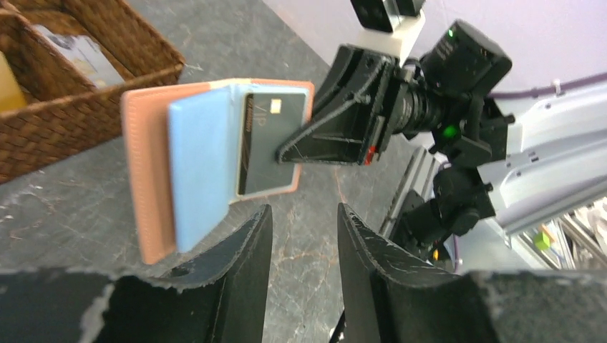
How far forward of the tool tip is the dark grey credit card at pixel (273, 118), along the tool axis?
A. 0.064 metres
B. 0.106 metres

B. 0.106 metres

how far left or right do the fingers have to go to be in line with the dark grey credit card
A. right by 0.025 metres
B. left by 0.025 metres

B. left by 0.025 metres

